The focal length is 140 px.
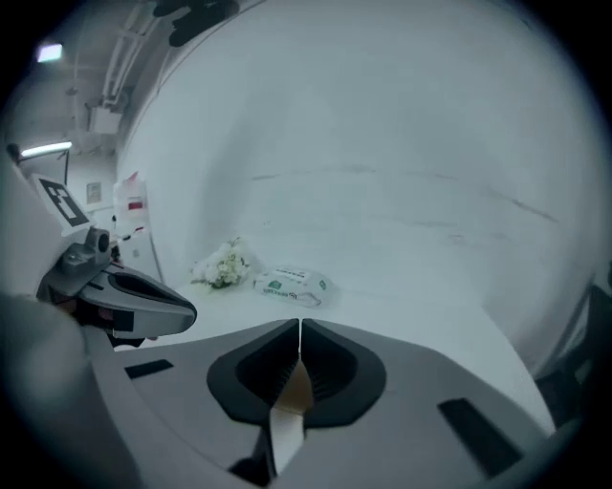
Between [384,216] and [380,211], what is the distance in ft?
0.050

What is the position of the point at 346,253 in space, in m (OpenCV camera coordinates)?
(0.110, 0.014, 0.357)

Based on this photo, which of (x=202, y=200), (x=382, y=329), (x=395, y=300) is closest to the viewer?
(x=382, y=329)

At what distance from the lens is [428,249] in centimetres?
27.7

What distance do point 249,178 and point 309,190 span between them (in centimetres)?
20.0

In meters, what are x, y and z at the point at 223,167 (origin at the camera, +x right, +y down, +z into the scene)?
(-0.276, -0.279, 0.427)

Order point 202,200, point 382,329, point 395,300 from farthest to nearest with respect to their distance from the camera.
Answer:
point 202,200, point 395,300, point 382,329

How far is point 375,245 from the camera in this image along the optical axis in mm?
325

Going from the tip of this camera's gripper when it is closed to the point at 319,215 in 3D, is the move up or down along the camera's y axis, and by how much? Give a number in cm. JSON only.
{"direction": "up", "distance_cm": 13.5}

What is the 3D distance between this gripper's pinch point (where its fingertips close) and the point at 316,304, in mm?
224

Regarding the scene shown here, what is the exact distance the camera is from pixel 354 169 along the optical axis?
0.292 metres

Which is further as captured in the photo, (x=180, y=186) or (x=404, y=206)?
(x=180, y=186)

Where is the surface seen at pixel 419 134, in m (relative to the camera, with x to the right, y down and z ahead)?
(0.250, -0.246, 0.213)

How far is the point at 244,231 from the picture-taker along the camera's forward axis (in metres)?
0.463

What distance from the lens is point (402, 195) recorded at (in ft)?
0.886

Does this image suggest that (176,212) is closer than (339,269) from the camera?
No

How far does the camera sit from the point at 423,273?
0.968 feet

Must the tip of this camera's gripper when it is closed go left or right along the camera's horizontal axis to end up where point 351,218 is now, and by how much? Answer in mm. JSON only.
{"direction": "right", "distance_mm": 121}

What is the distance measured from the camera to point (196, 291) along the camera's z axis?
1.211ft

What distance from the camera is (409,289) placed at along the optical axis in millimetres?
318

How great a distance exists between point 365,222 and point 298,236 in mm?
177

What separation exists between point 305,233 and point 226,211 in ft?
1.011

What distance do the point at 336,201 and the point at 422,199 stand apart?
0.196m

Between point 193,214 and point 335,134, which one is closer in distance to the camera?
point 335,134

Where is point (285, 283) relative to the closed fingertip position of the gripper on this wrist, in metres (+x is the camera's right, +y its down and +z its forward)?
(-0.034, 0.029, 0.223)

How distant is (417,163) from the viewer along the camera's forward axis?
0.237 meters

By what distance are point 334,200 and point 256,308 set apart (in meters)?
0.317
